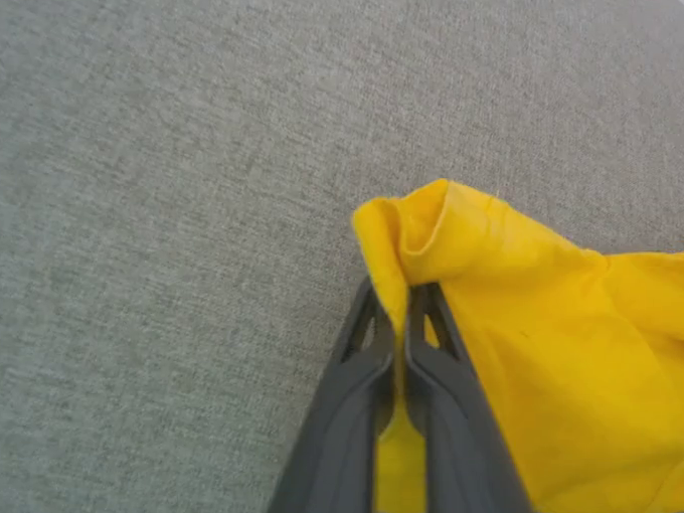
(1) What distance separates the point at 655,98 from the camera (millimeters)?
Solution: 247 mm.
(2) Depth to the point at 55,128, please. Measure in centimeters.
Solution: 14.3 cm.
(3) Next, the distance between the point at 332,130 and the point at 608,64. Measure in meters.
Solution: 0.172 m.
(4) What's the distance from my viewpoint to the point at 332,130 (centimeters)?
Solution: 16.8 cm.
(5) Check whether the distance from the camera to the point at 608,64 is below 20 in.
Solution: Yes.
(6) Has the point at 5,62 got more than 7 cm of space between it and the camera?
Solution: Yes.
